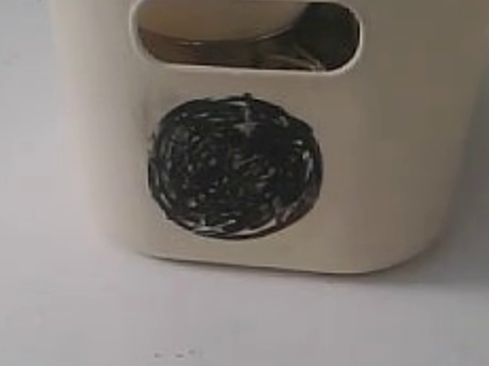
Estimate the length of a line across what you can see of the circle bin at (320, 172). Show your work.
Physical size ≈ 15.3 cm
Edges: (62, 71), (483, 71)
Apparent size = 483 - 62 = 421 px
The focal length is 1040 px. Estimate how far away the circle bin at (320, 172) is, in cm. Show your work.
Depth = focal length × physical size / apparent size = 1040 × 15.3 / 421 = 37.8 cm
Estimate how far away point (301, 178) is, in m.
0.39
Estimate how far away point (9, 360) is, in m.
0.39
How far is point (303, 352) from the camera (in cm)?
38.6
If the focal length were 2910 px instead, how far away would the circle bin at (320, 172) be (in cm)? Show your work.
Depth = focal length × physical size / apparent size = 2910 × 15.3 / 421 = 105.8 cm
